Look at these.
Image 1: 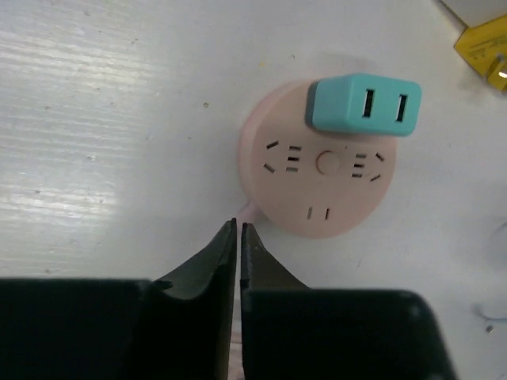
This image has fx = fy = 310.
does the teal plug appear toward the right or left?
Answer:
Right
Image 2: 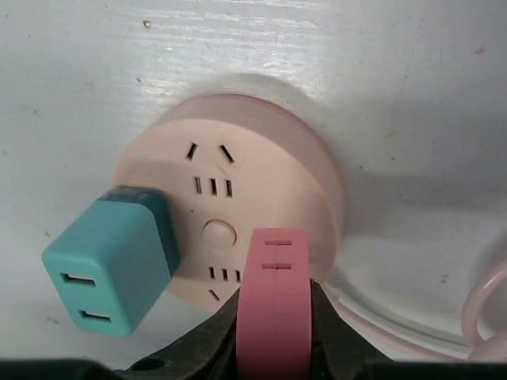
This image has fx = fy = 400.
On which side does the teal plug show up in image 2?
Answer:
Left
